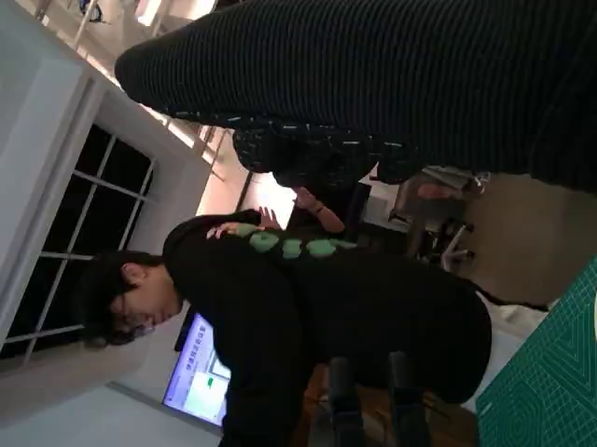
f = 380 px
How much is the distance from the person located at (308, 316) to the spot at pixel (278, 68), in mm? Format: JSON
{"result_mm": 597}

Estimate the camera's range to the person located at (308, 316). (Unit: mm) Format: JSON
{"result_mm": 639}

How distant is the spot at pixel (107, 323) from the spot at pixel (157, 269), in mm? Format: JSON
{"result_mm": 148}

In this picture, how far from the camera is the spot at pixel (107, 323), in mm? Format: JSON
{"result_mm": 778}

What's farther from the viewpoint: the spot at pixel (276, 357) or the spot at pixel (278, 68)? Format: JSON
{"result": "spot at pixel (276, 357)"}

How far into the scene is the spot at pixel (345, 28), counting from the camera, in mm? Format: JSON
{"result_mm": 68}

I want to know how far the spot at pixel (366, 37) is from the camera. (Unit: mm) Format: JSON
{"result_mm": 67}

